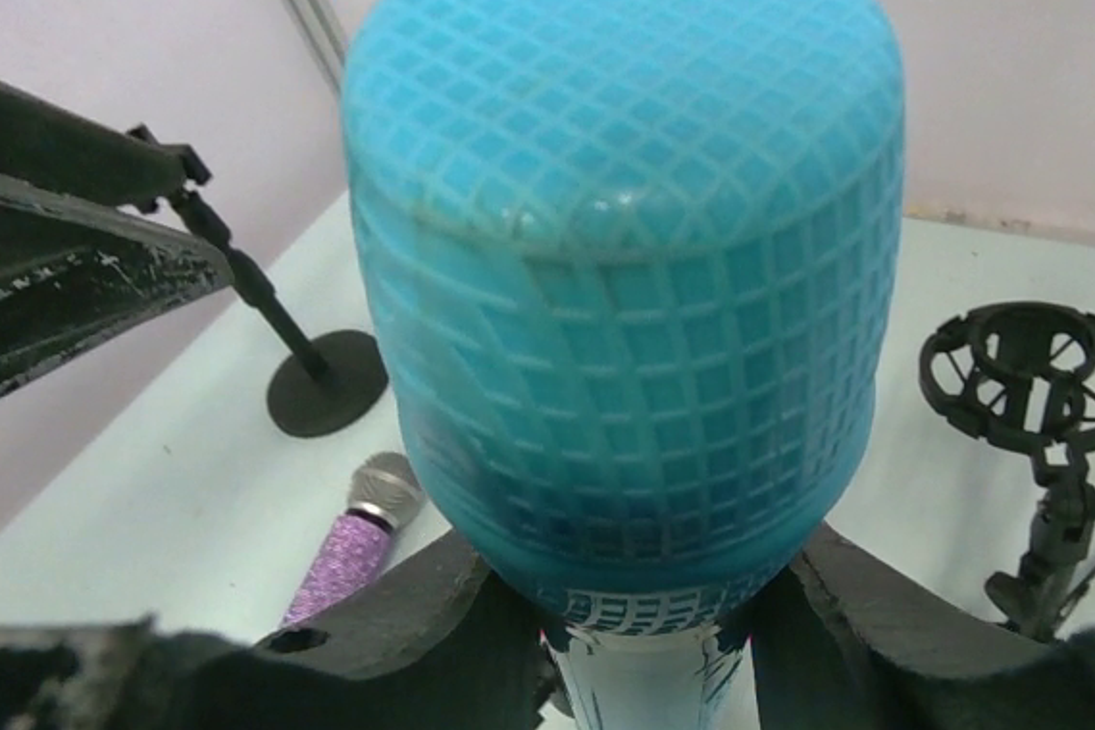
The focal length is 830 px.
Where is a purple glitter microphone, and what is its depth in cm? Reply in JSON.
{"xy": [387, 497], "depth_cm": 57.4}
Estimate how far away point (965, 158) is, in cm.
65.7
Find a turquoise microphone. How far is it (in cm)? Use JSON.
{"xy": [620, 103], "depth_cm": 5.7}
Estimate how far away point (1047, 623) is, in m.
0.35
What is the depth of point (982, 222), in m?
0.69
